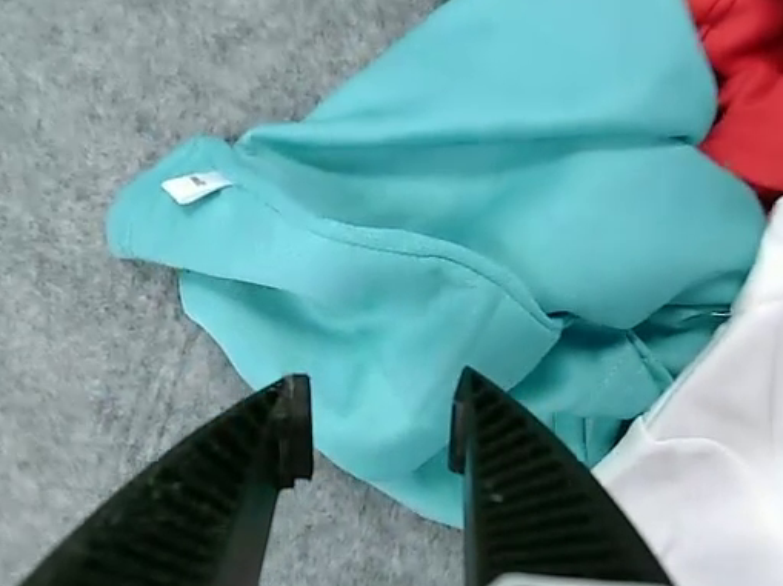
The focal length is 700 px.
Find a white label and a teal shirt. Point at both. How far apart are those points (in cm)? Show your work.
White label: at (194, 189), depth ~ 18.9 cm
Teal shirt: at (479, 214), depth ~ 19.4 cm
Difference across the image ~ 7.8 cm
Depth difference = 19.4 - 18.9 = 0.5 cm
Distance = sqrt(difference across the image**2 + depth difference**2) = sqrt(7.8**2 + 0.5**2) = 7.8 cm
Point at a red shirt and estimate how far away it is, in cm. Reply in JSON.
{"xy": [771, 59], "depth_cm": 19.9}
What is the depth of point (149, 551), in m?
0.088
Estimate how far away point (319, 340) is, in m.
0.200
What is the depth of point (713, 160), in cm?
19.5
